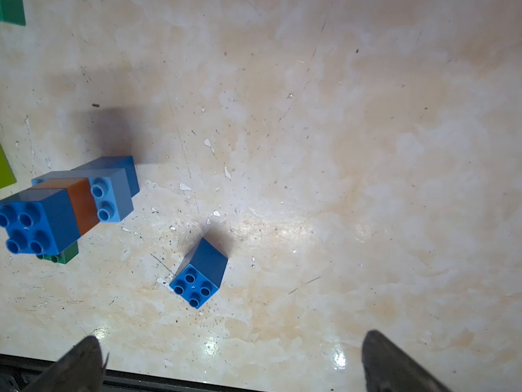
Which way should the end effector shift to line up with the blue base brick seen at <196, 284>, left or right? The blue base brick seen at <196, 284> lies to the gripper's left.
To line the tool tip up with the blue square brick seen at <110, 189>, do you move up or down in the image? In the camera picture, the jaws need to travel toward the blue square brick seen at <110, 189> by going up.
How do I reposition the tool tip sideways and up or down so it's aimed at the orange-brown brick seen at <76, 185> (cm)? Depth aside, aligning with the orange-brown brick seen at <76, 185> needs a move of 10.0 centimeters left and 1.9 centimeters up.
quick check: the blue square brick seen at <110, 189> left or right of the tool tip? Relative to the gripper, the blue square brick seen at <110, 189> is on the left.
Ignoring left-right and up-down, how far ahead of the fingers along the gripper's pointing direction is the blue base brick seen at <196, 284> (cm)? Moving straight along its axis, the tool tip reaches the level of the blue base brick seen at <196, 284> after 10.1 centimeters.
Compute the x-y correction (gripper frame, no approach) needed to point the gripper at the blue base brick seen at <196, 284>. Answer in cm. To line the gripper up with the blue base brick seen at <196, 284> in its own frame, it should move 3.0 centimeters left and 6.8 centimeters down.
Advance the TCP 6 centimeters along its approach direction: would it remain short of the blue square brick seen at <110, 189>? yes
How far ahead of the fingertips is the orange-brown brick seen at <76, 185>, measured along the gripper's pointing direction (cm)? Projected onto the approach axis, the distance from the fingertips to the orange-brown brick seen at <76, 185> comes to 9.0 centimeters.
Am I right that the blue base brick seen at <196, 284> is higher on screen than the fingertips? Yes.
